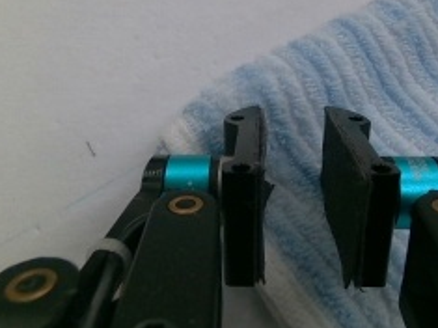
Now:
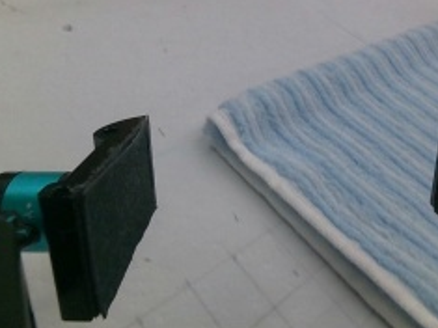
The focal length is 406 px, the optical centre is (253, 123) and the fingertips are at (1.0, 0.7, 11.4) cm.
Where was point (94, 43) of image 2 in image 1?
out of view
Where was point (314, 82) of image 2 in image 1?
[365, 43]
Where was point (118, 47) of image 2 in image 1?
out of view
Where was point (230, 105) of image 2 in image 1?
[203, 108]
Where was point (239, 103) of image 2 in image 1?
[221, 101]
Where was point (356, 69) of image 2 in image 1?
out of view
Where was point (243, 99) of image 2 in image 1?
[229, 92]
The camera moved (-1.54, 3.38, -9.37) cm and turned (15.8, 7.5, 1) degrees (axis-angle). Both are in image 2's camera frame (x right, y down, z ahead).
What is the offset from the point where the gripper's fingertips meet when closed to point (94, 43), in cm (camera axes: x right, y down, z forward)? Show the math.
Match in image 1: out of view, so can't triangulate
Depth: about 23.5 cm
Right of the camera = (x - centre x) * depth / focal length = (94 - 253) * 23.5 / 406 = -9.2 cm
Down from the camera = (y - centre y) * depth / focal length = (43 - 123) * 23.5 / 406 = -4.6 cm
Offset = (right, down, depth) - fingertips = (-9.2, -4.6, 23.5) - (1.0, 0.7, 11.4) = (-10.2, -5.3, 12.1) cm
Would the fingertips close on that exact spot? no
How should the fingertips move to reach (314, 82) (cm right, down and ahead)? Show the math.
Match in image 1: (365, 43)
Lens distortion: small
Corrected for the turn = (365, 43) rotated by (-15.8, -7.5, -1) degrees = (308, 155)
Shift in y = 155 - 82 = 73 px
Pixels from centre = 155 - 123 = 32 px
Depth = (focal length * move down - pixels from centre * move ahead) / shift = (406 * 3.38 - 32 * (-9.37)) / 73 = (1372.28 - (-299.84)) / 73 = 1672.12 / 73 = 22.9 cm
Right of the camera = (x - centre x) * depth / focal length = (314 - 253) * 22.9 / 406 = 3.4 cm
Down from the camera = (y - centre y) * depth / focal length = (82 - 123) * 22.9 / 406 = -2.3 cm
Offset = (right, down, depth) - fingertips = (3.4, -2.3, 22.9) - (1.0, 0.7, 11.4) = (2.4, -3.0, 11.5) cm
Would the fingertips close on that exact spot? no
